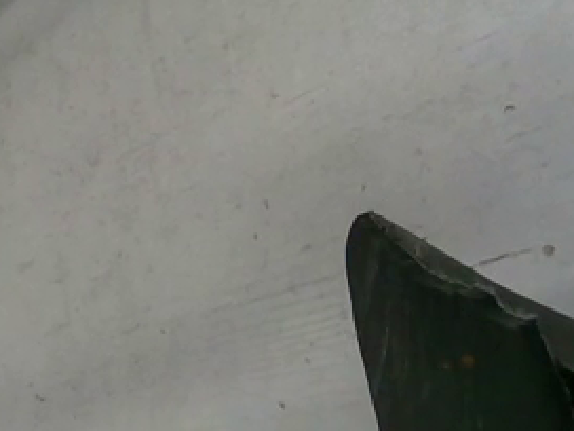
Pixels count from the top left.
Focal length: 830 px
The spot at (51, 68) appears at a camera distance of 13 inches.
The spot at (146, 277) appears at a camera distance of 11 inches.
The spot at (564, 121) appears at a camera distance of 8 inches.
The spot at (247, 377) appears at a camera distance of 10 inches.
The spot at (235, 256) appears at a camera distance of 10 inches.
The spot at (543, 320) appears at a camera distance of 4 inches.
